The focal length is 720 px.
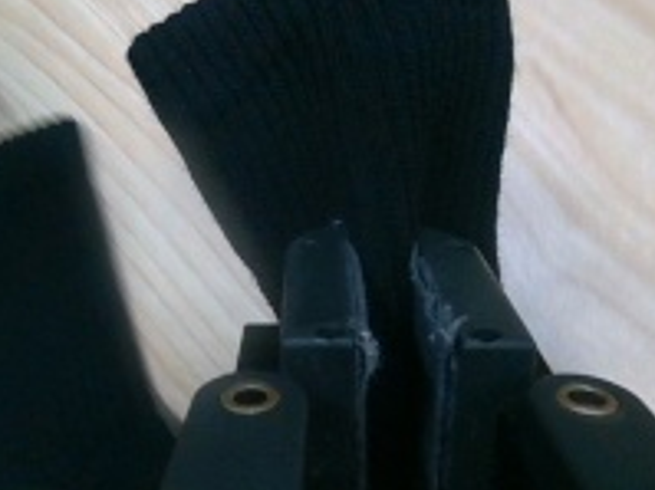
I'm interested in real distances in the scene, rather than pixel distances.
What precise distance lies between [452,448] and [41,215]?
15.4 cm

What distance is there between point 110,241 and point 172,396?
0.161ft

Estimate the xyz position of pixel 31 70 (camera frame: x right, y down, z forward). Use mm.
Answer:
(-95, -56, 225)

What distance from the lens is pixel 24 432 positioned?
176 mm

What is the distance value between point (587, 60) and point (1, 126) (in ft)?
0.607

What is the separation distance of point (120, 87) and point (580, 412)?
0.622ft

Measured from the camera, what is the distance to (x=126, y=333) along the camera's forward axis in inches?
7.37

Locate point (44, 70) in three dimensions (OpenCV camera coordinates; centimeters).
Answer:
(-9.0, -5.6, 22.5)

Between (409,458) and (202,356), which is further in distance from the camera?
(202,356)

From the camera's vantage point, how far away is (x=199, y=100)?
107 mm

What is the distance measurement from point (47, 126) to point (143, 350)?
2.94 inches

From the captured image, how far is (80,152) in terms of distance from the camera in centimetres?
20.8

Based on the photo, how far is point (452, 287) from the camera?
0.088m

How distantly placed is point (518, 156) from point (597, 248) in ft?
0.117

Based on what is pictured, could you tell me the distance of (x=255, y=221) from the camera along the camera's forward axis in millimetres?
108

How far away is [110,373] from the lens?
18.2cm

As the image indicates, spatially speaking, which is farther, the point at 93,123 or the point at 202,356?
the point at 93,123

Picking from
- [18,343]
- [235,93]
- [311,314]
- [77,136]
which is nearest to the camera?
[311,314]

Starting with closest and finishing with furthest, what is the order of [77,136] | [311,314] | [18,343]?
[311,314]
[18,343]
[77,136]

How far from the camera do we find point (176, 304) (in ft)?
0.637

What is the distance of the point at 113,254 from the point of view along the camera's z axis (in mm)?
200

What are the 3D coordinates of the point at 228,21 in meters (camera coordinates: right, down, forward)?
(-0.015, -0.033, 0.106)

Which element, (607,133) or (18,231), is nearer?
(18,231)
